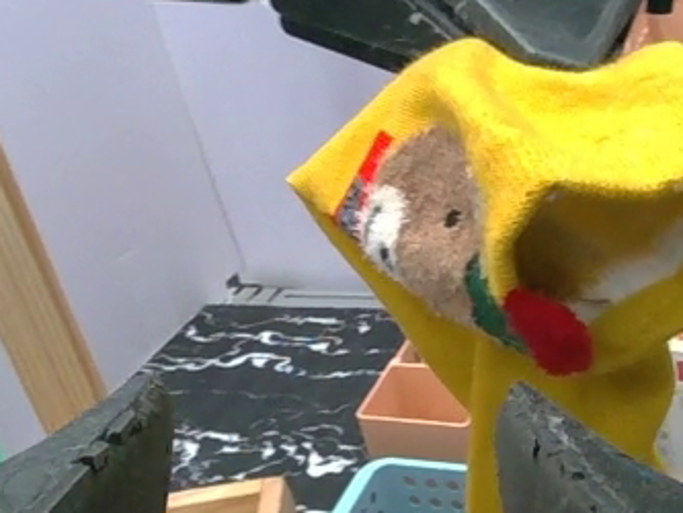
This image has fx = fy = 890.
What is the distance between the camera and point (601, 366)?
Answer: Its depth is about 5.9 in.
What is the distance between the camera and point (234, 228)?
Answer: Its depth is about 42.6 in.
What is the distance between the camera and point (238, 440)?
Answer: Its depth is about 30.9 in.
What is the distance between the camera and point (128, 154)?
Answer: Its depth is about 37.1 in.
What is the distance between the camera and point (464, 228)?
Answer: Its depth is about 6.0 in.
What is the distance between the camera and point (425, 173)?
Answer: Its depth is about 6.4 in.
